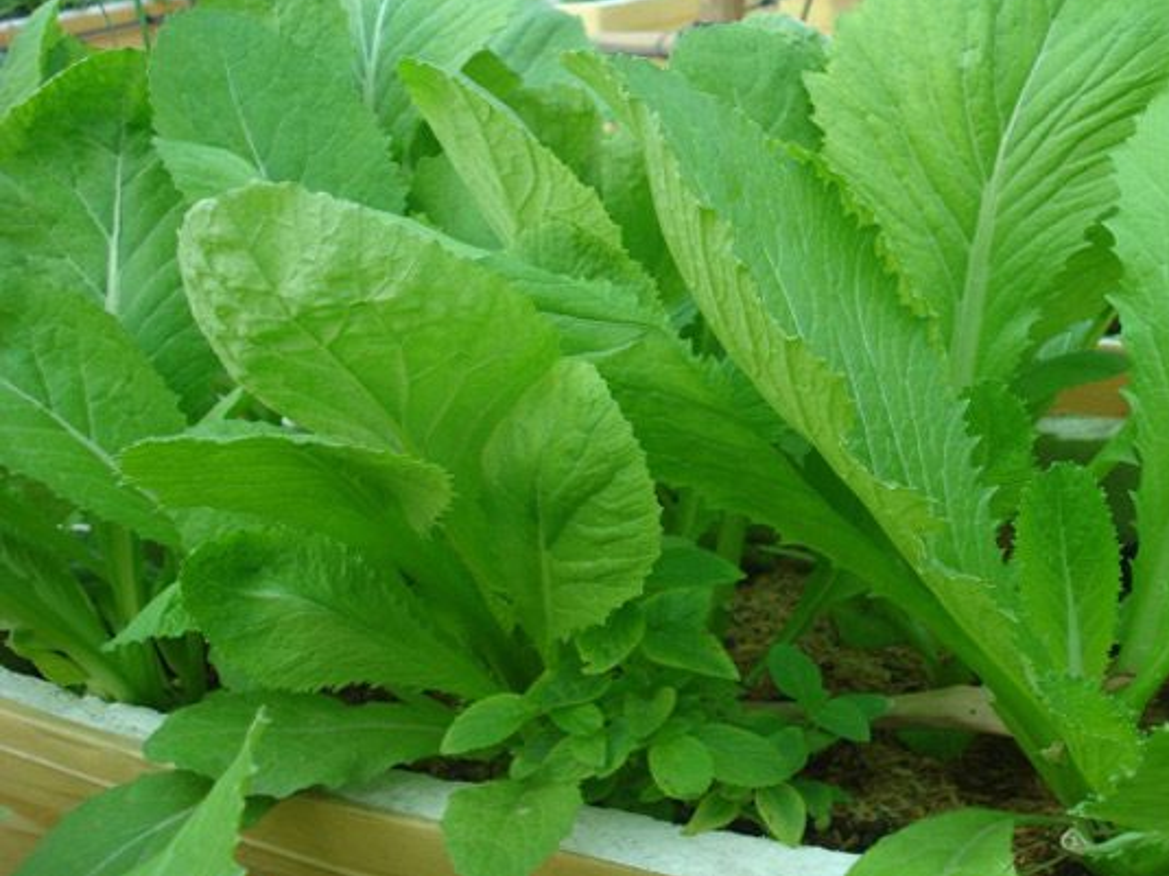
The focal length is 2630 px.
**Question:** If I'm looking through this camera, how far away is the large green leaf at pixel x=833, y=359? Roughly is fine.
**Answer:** 79 cm

